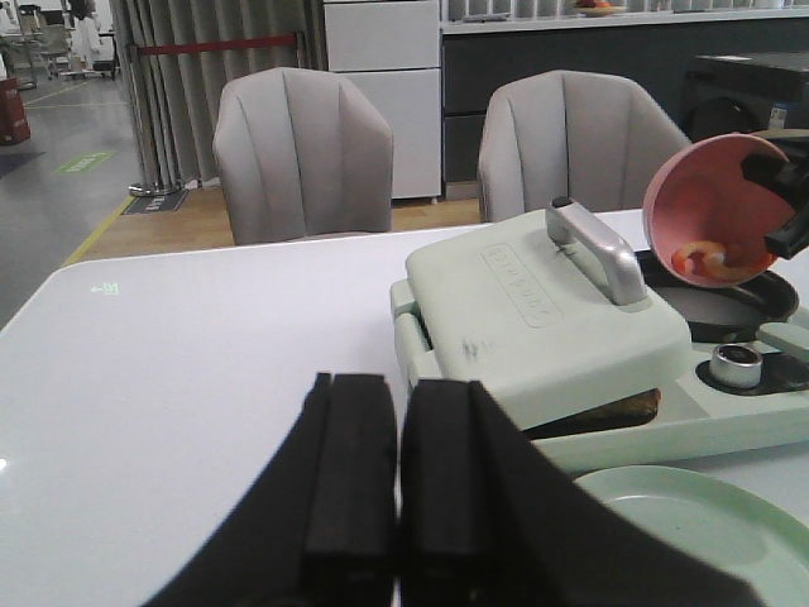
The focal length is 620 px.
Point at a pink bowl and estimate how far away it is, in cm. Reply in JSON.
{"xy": [703, 208], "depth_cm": 57.6}
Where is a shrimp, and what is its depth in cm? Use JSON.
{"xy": [700, 258], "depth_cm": 55.2}
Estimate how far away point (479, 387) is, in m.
0.111
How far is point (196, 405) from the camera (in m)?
0.566
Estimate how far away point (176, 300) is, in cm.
76.9
